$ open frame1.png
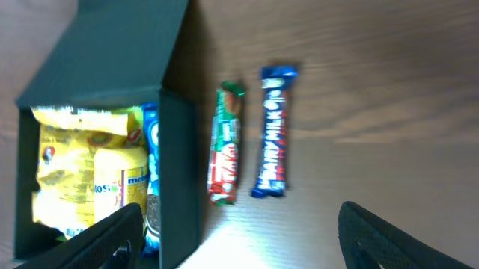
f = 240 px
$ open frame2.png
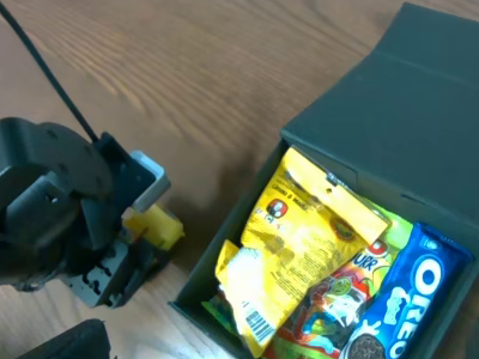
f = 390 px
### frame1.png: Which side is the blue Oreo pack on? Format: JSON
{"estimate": "left"}

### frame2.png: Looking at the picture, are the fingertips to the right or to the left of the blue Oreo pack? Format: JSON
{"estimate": "left"}

